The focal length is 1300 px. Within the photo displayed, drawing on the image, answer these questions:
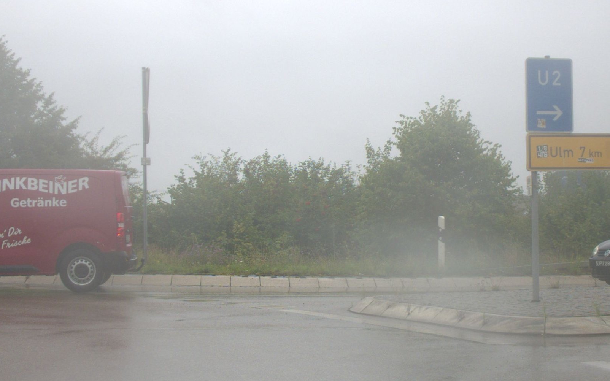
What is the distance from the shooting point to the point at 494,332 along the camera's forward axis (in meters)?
13.9

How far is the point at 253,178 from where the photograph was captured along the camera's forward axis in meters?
38.8

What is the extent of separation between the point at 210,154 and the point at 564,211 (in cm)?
1058

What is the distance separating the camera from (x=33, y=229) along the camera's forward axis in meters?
19.9

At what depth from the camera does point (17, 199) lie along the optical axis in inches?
785

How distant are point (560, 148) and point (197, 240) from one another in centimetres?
1587

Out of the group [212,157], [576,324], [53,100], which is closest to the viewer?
[576,324]

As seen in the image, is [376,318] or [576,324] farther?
[376,318]

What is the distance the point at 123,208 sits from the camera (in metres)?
20.0

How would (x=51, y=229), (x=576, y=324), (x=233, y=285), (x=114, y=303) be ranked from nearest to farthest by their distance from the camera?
(x=576, y=324) < (x=114, y=303) < (x=51, y=229) < (x=233, y=285)

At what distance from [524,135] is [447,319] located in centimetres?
253

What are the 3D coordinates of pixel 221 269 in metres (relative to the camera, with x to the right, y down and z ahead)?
(-1.49, 1.40, 23.24)

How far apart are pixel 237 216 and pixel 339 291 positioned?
29.0ft

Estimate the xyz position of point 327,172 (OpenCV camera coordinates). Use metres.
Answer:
(0.71, -0.55, 41.01)

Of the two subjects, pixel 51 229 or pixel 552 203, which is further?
pixel 552 203

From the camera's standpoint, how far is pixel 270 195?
122 ft

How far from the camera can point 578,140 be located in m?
15.8

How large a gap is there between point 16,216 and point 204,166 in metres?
18.2

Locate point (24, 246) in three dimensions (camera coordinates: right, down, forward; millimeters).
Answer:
(-4280, 854, 19893)

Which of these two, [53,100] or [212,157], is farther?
[212,157]

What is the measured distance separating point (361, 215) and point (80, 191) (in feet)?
62.8

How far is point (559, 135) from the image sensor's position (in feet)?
52.0

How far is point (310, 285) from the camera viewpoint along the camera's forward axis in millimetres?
22538
